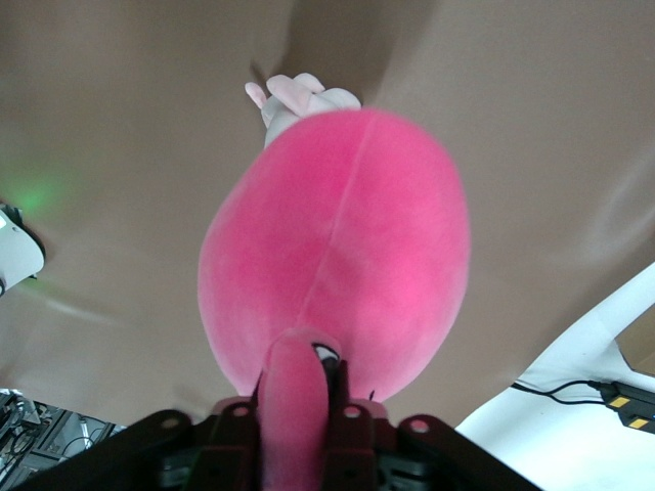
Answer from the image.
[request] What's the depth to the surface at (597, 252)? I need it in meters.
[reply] 0.572m
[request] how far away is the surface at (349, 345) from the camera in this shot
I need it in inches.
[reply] 7.9in
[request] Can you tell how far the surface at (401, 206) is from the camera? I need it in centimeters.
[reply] 22.3cm
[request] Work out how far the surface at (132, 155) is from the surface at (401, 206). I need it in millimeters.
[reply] 500mm
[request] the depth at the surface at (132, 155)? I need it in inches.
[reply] 22.8in
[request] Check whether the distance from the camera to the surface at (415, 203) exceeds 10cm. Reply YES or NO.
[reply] YES
